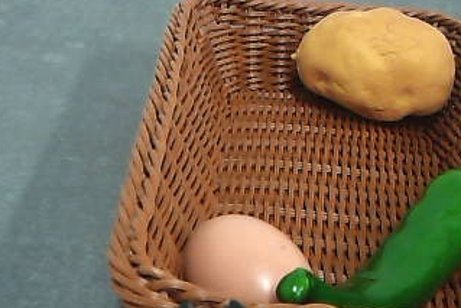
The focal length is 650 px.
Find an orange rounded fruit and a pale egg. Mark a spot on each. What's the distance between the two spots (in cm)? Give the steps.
Orange rounded fruit: pixel (376, 62), depth ≈ 37.4 cm
Pale egg: pixel (243, 255), depth ≈ 24.1 cm
Difference across the image ≈ 12.3 cm
Depth difference = 37.4 − 24.1 = 13.3 cm
Distance = √(difference across the image² + depth difference²) = √(12.3² + 13.3²) = 18.1 cm
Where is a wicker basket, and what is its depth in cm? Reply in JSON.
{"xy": [172, 149], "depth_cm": 28.9}
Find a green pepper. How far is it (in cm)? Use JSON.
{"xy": [416, 242], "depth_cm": 27.5}
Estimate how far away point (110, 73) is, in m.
0.465
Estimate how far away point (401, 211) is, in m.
0.337
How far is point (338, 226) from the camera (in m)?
0.323
